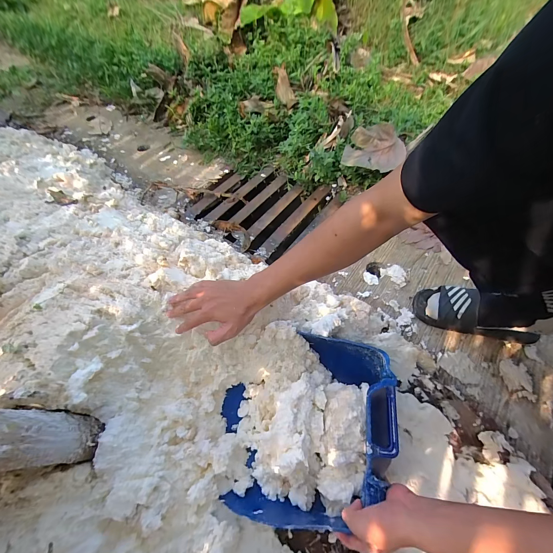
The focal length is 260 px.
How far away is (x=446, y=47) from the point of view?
134.9 centimetres

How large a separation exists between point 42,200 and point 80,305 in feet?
1.30

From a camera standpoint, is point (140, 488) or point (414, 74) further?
point (414, 74)

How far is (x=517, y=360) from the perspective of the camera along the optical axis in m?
0.57

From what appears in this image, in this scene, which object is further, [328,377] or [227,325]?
[328,377]

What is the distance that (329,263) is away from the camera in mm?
389

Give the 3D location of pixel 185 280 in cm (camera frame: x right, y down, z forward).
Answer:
(-18.7, 0.8, 53.6)

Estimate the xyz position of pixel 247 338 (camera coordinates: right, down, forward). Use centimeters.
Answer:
(-5.9, 12.8, 53.4)

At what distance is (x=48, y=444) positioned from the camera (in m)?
0.33

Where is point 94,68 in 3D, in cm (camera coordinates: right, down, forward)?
(-86.5, -98.9, 123.5)

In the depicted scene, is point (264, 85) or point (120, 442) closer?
point (120, 442)

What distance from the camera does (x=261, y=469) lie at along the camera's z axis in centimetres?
48.0

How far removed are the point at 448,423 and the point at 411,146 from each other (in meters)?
0.80

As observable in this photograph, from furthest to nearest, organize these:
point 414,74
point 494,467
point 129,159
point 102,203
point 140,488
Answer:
point 414,74, point 129,159, point 102,203, point 494,467, point 140,488

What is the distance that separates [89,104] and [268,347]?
1391 mm

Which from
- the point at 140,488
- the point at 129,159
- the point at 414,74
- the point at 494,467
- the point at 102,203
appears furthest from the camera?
the point at 414,74

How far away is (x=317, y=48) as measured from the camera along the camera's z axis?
110.1cm

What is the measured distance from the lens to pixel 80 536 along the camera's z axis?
0.37 meters

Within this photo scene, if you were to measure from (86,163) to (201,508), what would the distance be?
3.197 ft

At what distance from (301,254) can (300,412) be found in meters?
0.29

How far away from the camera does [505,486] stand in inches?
17.87

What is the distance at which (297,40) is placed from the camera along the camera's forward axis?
3.620 feet

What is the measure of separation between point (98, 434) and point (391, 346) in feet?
1.81
